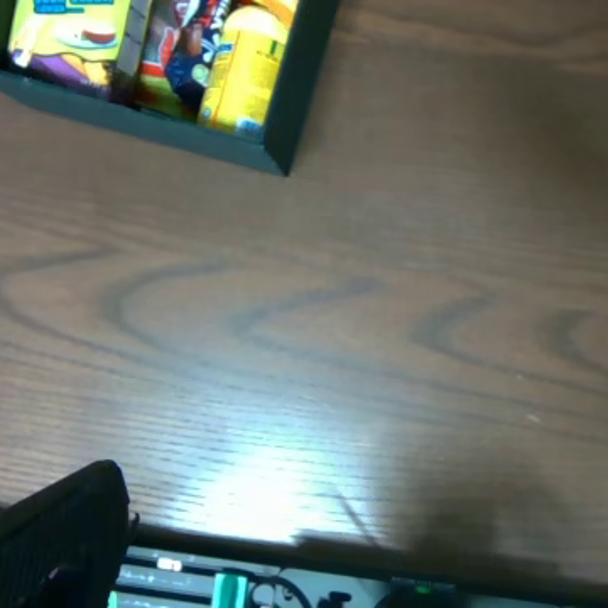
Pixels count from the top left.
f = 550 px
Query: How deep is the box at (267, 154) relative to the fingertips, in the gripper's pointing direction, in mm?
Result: 287 mm
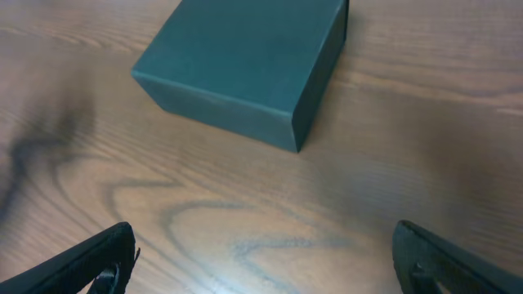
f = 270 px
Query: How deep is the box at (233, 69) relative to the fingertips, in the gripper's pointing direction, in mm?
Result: 207 mm
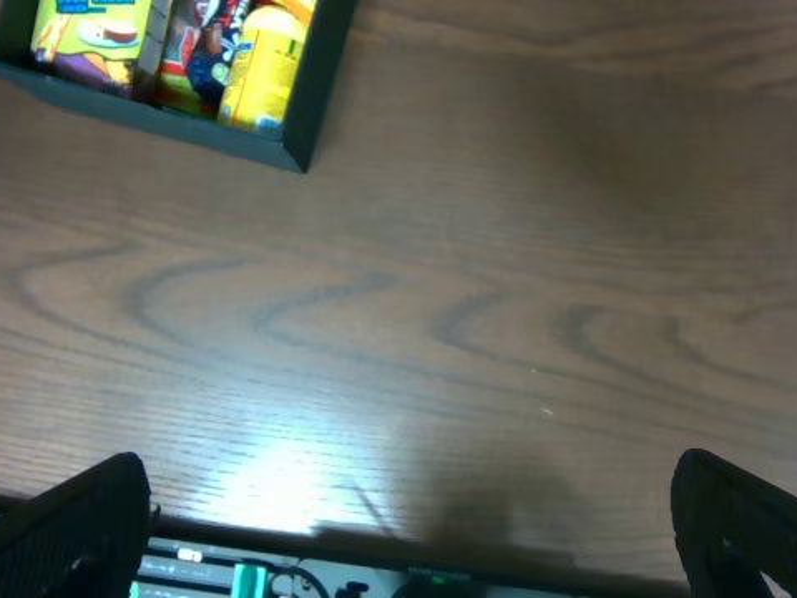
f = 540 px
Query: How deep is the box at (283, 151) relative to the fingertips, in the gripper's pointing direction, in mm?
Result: 290 mm
